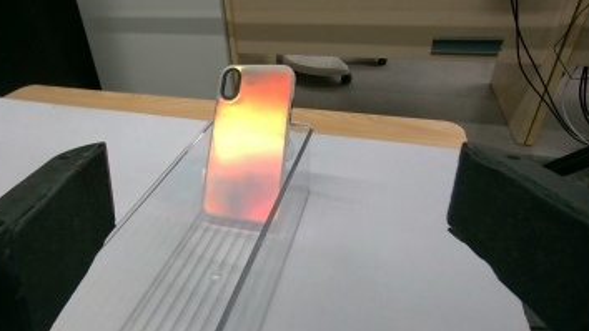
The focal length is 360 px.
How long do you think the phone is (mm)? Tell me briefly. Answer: Probably 142 millimetres.
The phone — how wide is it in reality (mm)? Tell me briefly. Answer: About 71 millimetres, judging by the image.
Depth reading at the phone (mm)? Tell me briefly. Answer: 338 millimetres, roughly.
